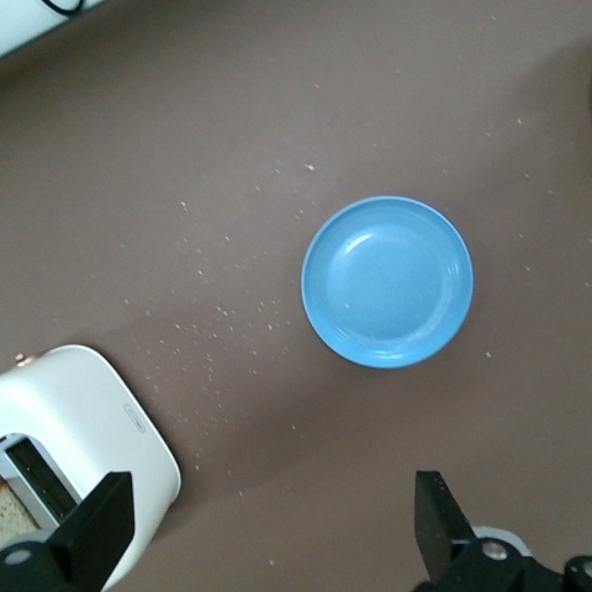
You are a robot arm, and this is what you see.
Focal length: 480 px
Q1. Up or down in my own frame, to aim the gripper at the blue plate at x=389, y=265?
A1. Up

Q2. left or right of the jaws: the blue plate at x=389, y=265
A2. Right

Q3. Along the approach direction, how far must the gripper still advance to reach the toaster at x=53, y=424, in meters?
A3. Approximately 0.253 m

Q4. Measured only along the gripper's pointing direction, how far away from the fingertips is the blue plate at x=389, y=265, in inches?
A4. Approximately 16.1 in

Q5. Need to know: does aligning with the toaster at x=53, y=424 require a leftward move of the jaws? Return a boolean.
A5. True

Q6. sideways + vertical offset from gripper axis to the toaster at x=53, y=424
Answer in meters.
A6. 0.215 m to the left; 0.070 m down

